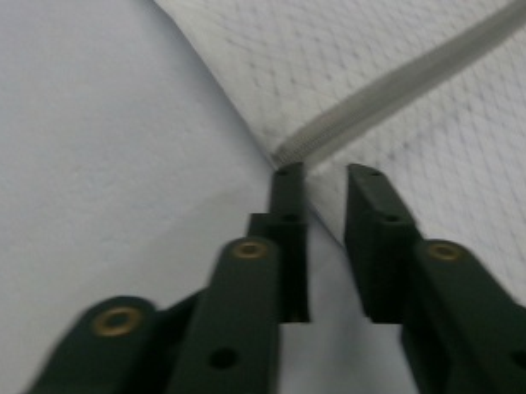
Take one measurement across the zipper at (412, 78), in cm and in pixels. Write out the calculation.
Physical span ≈ 1.3 cm
Edges: (403, 65), (423, 95)
Span in pixels = √((423 − 403)² + (95 − 65)²) = 36 px
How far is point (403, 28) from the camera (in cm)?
13.7
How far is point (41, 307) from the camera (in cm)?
10.7
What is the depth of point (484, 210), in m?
0.114
